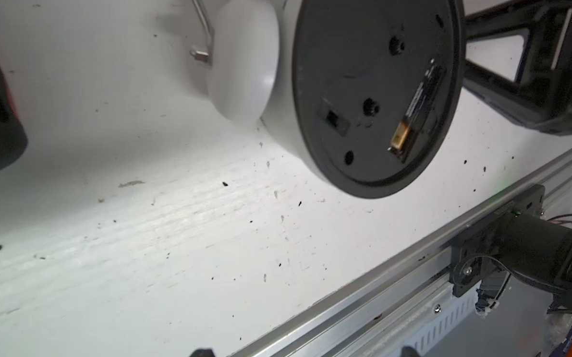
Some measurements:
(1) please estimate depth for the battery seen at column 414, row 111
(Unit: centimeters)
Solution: roughly 16.1 centimeters
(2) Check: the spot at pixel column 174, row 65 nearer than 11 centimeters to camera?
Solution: no
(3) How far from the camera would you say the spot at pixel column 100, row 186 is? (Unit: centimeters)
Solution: roughly 14.6 centimeters
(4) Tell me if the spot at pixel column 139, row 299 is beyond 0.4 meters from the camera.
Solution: no
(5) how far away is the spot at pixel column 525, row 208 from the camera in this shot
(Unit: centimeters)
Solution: roughly 39.1 centimeters
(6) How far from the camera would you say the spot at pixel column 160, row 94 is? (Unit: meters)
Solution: roughly 0.150 meters
